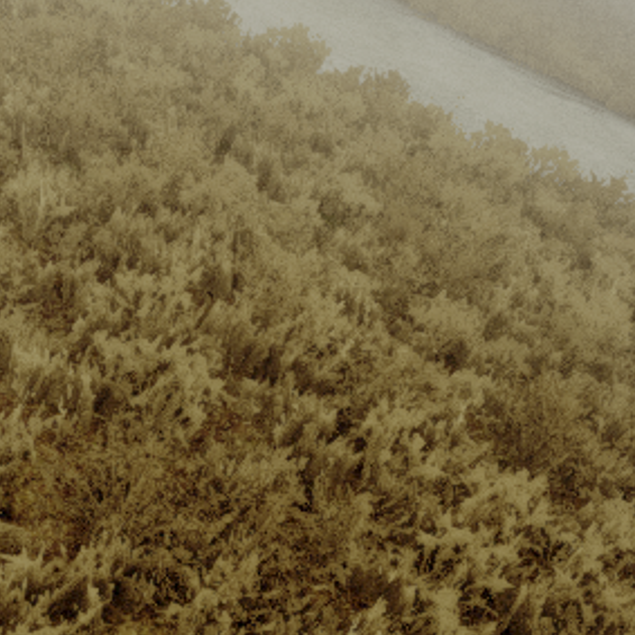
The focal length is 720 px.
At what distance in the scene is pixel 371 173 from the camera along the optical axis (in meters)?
7.64

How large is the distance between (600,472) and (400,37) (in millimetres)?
11627

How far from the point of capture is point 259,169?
22.7 ft

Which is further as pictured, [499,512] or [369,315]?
[369,315]

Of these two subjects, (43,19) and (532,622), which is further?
(43,19)

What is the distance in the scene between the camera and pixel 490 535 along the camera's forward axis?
3.83m

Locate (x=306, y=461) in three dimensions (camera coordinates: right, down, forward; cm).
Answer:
(-7, 79, 405)

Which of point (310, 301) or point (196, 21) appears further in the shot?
point (196, 21)

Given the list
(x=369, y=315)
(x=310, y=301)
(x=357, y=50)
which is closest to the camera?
(x=310, y=301)

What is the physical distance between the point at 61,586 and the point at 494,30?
17.0 m

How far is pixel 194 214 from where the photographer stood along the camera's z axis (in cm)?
555

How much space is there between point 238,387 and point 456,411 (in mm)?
1490

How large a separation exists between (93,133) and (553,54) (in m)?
14.4

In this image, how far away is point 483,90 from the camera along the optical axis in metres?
13.8

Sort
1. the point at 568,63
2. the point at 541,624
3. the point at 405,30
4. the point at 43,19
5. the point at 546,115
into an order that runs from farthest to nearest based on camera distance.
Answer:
1. the point at 568,63
2. the point at 405,30
3. the point at 546,115
4. the point at 43,19
5. the point at 541,624

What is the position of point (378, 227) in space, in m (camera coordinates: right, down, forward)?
(0.56, -0.86, 6.72)

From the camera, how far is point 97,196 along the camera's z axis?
17.1 ft

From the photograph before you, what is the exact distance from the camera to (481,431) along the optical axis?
4.91m

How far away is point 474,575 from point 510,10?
18002mm

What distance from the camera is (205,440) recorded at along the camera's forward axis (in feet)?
13.4

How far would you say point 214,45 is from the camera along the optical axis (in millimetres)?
8388

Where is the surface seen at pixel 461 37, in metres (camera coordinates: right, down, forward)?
(3.30, -6.52, 16.32)

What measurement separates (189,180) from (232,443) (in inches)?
83.9
